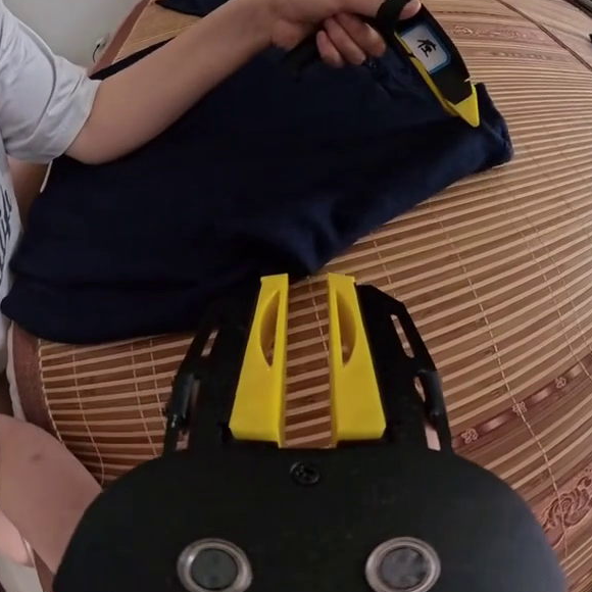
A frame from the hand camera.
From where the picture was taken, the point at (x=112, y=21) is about 39.0 in away.
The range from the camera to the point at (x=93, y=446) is 8.5 in.
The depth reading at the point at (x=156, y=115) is 10.1 in.
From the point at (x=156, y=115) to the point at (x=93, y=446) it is 13.5 in.
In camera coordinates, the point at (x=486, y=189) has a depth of 9.9 in.
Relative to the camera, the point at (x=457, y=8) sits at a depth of 15.9 in.
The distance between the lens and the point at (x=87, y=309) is 9.9 in.
